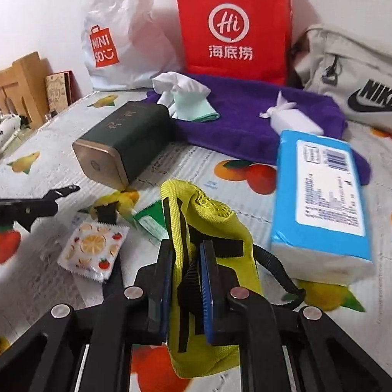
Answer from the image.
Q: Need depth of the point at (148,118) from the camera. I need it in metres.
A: 0.292 metres
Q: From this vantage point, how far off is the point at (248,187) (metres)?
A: 0.279 metres
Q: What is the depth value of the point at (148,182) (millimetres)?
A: 297 millimetres
